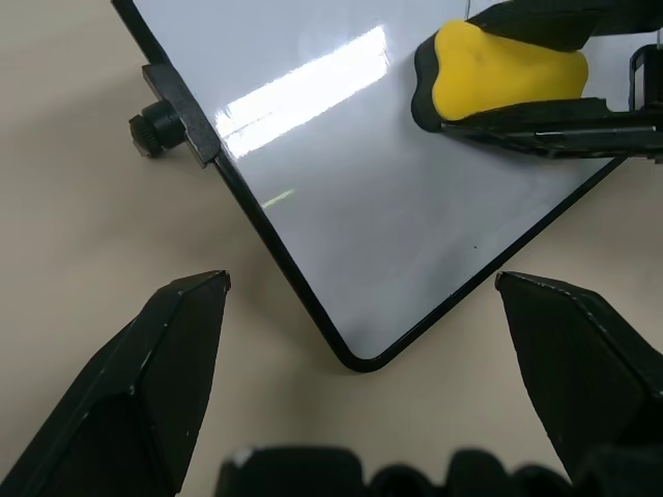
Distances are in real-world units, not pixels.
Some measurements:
point (354, 50) to point (184, 38) straight line: 5.8 cm
foreground pick, point (184, 38) vs point (555, 320): Point (555, 320)
point (259, 151) depth beyond point (536, 384): 4.8 cm
point (530, 281) depth value: 9.2 cm
viewer distance to point (354, 50): 14.5 cm
estimated 3D distance, point (439, 343) to point (530, 281): 7.8 cm
straight-line distance point (555, 320) to point (259, 151): 9.8 cm
